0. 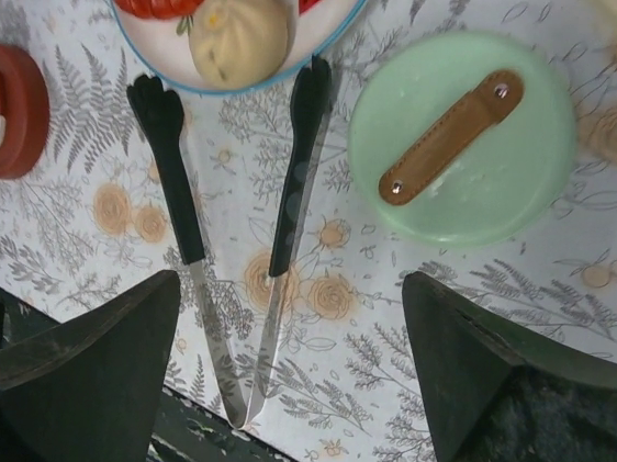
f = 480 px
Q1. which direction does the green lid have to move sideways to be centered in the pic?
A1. left

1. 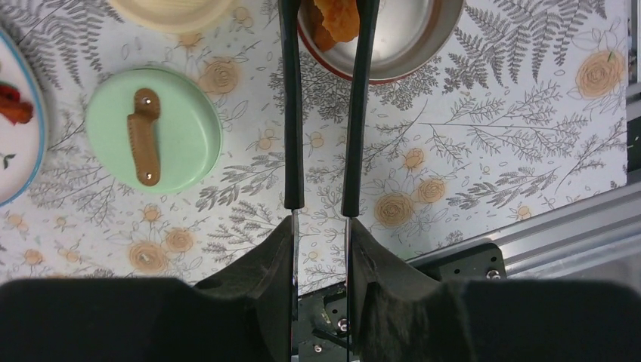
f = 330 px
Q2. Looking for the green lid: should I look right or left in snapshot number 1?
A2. left

